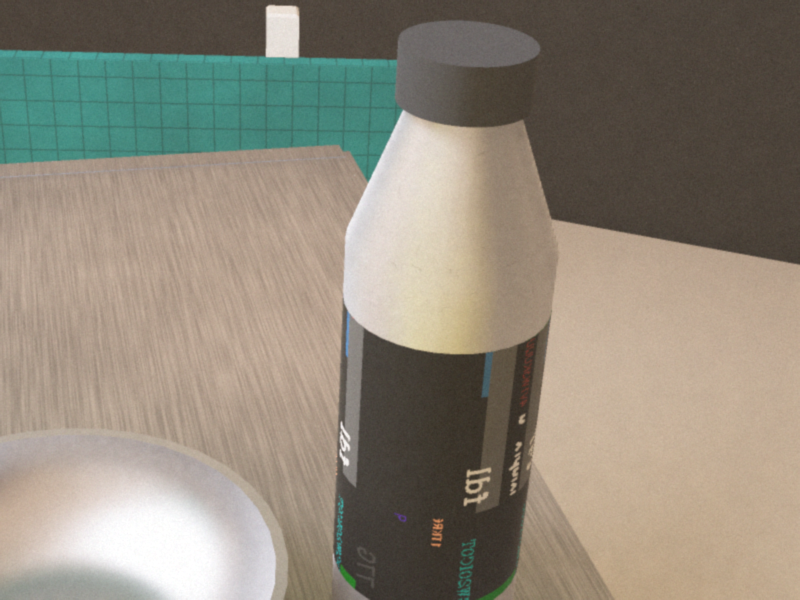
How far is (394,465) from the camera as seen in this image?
0.980ft

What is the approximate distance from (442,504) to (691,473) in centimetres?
243.5

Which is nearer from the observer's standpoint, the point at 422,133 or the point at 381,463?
the point at 422,133

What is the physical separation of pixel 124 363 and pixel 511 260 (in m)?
0.20

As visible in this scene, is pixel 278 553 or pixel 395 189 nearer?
pixel 395 189

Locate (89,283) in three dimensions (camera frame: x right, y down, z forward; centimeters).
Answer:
(-11.7, -0.6, 48.3)

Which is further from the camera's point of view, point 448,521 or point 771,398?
point 771,398

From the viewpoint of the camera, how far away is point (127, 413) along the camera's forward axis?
412mm

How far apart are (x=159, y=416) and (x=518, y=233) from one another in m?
0.18

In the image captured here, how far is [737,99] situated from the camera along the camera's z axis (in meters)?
3.33

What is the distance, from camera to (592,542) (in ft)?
8.00

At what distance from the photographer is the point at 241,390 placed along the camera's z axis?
42.7 centimetres

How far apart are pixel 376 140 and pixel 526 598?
2.858ft

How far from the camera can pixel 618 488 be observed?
2.59 metres

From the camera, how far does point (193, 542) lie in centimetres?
34.1

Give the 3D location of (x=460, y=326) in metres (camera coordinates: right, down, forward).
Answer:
(0.013, 0.006, 0.277)

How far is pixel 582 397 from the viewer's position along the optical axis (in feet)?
9.40
